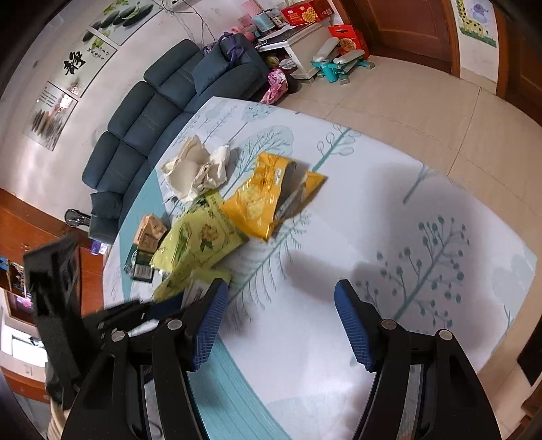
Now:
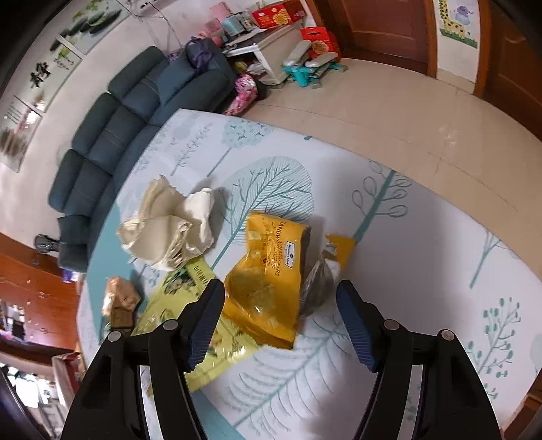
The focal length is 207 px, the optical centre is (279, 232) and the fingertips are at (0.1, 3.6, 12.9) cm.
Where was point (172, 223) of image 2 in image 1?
[200, 167]
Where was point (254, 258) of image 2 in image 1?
[257, 178]
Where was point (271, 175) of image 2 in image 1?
[270, 137]
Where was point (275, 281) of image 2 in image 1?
[266, 195]
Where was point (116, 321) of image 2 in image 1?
[143, 245]
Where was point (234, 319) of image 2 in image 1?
[233, 219]
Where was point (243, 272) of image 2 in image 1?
[247, 188]
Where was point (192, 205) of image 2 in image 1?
[214, 155]
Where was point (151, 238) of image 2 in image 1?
[184, 172]
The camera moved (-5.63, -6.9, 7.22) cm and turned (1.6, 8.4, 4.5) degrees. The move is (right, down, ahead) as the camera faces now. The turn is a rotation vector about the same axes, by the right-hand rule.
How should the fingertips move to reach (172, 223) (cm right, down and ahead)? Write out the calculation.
In image 1: (200, 167)
Lens distortion: too large to triangulate
Depth by eye: about 18.3 cm
Right of the camera: about -10.5 cm
Down from the camera: about -0.9 cm
From the fingertips = (right, down, depth) - fingertips = (-10.5, -0.9, 18.3) - (0.1, 3.6, 12.9) = (-10.6, -4.5, 5.4) cm
Between the fingers? no
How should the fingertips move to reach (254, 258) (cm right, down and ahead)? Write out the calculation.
In image 1: (257, 178)
Lens distortion: small
Without the rotation = (257, 178) rotated by (-1.6, -8.4, -4.5) degrees = (222, 186)
Shift in y = 186 - 258 = -72 px
Pixels from centre = 186 - 232 = -46 px
Depth = (focal length * move down - pixels from centre * move ahead) / shift = (207 * (-6.9) - (-46) * 7.22) / (-72) = (-1428.3 - (-332.12)) / (-72) = -1096.18 / (-72) = 15.2 cm
Right of the camera = (x - centre x) * depth / focal length = (254 - 279) * 15.2 / 207 = -1.8 cm
Down from the camera = (y - centre y) * depth / focal length = (258 - 232) * 15.2 / 207 = 1.9 cm
From the fingertips = (right, down, depth) - fingertips = (-1.8, 1.9, 15.2) - (0.1, 3.6, 12.9) = (-1.9, -1.7, 2.3) cm
Between the fingers? no
